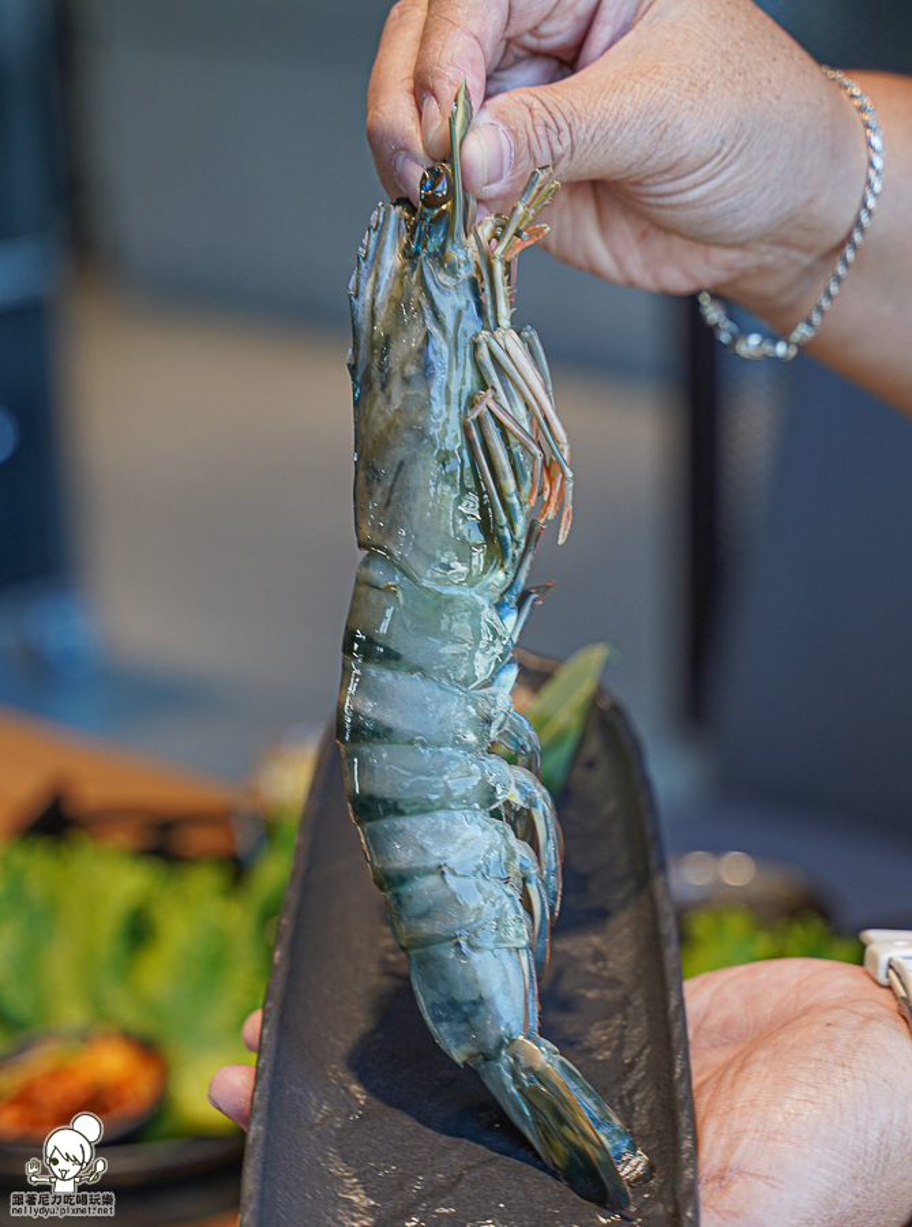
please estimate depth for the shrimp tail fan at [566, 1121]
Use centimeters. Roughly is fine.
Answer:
43cm
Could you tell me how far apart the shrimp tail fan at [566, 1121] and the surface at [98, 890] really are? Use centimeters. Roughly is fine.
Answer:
27cm
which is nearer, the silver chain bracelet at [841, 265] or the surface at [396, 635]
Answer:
the surface at [396, 635]
